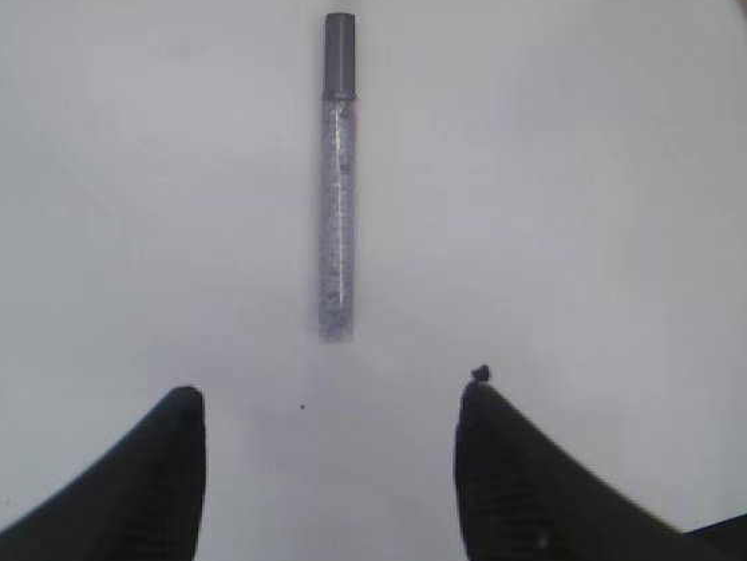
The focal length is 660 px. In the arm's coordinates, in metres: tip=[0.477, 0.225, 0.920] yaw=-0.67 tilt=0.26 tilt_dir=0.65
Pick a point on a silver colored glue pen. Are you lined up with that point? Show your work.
Silver colored glue pen: at (338, 99)
Going straight down, the gripper lands at: (302, 301)
Gap right in the picture ≈ 0.012 m
Gap up in the picture ≈ 0.081 m
Picture right, in the arm's axes = (cos(yaw), sin(yaw)) = (cos(-0.67), sin(-0.67)) = (0.784, -0.621)
Picture up, in the arm's axes = (-sin(yaw), cos(yaw)) = (0.621, 0.784)
Move = gap right × picture right + gap up × picture up = 0.012 × (0.784, -0.621) + 0.081 × (0.621, 0.784) = (0.060, 0.056) m
New position = tip + move = (0.477, 0.225) + (0.060, 0.056) = (0.537, 0.281) m
Distance to move = √(0.060² + 0.056²) = 0.082 m
Lined up (within 0.02 m)? 0.082 ≥ 0.02, so no
